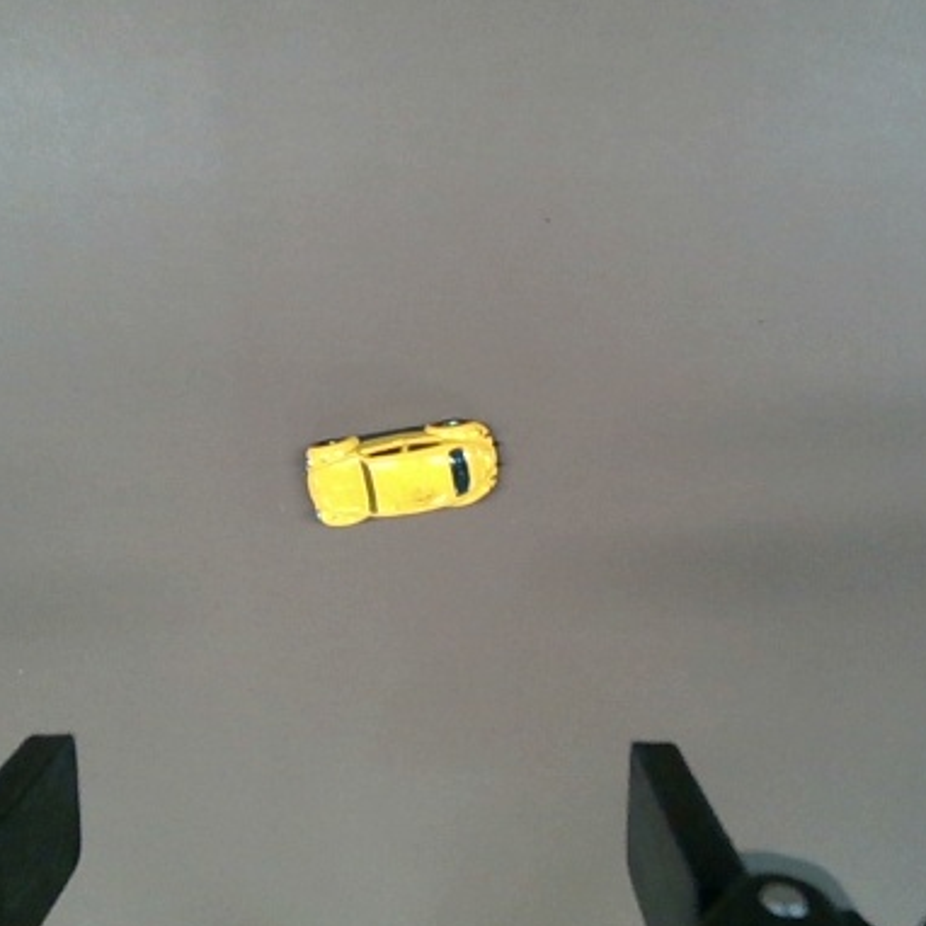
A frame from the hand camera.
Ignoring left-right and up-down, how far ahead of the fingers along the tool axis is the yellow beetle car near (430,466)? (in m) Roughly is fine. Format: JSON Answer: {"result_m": 0.33}
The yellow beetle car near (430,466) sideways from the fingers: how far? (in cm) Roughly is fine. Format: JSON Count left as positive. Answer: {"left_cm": -2}
